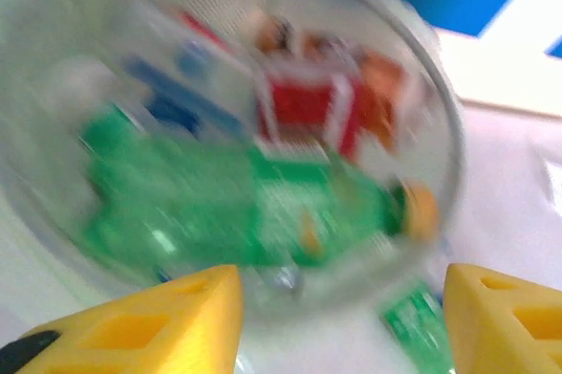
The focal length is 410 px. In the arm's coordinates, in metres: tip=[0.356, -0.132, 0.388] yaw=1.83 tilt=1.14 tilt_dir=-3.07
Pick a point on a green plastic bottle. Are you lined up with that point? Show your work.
Green plastic bottle: pixel (331, 211)
Where the gripper would land, going straight down: (268, 344)
Gap right in the image ≈ 0.025 m
Gap up in the image ≈ 0.061 m
Image right, in the arm's axes = (cos(yaw), sin(yaw)) = (cos(1.83), sin(1.83)) = (-0.256, 0.967)
Image up, in the arm's axes = (-sin(yaw), cos(yaw)) = (-0.967, -0.256)
Move = gap right * image right + gap up * image up = 0.025 * (-0.256, 0.967) + 0.061 * (-0.967, -0.256) = (-0.065, 0.009) m
Goal = tip + move = (0.356, -0.132) + (-0.065, 0.009) = (0.291, -0.123) m
Length of the move = sqrt((-0.065)^2 + 0.009^2) = 0.066 m
Lined up (within 0.02 m)? 0.066 >= 0.02, so no
